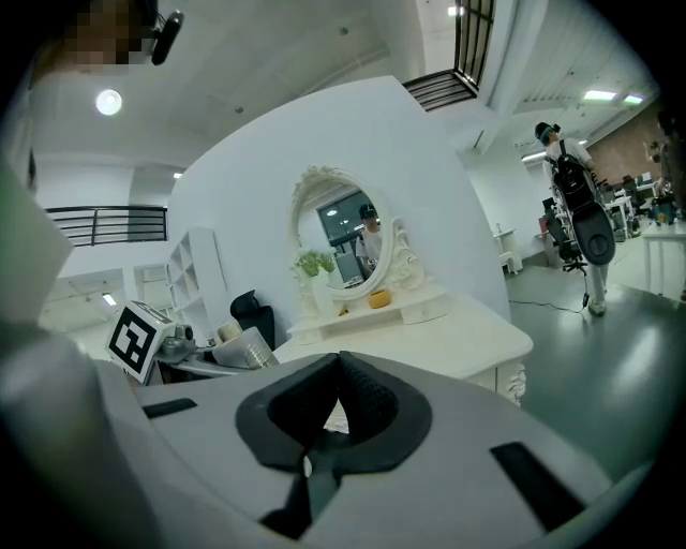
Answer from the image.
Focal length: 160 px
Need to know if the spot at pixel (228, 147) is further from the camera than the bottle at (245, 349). yes
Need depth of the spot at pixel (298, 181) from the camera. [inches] 30.4 inches
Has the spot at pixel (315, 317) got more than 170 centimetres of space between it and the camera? no
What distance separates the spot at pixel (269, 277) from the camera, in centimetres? 105.5 centimetres
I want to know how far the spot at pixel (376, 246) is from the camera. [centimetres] 74.4 centimetres
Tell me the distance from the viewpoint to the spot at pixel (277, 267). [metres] 1.019 metres
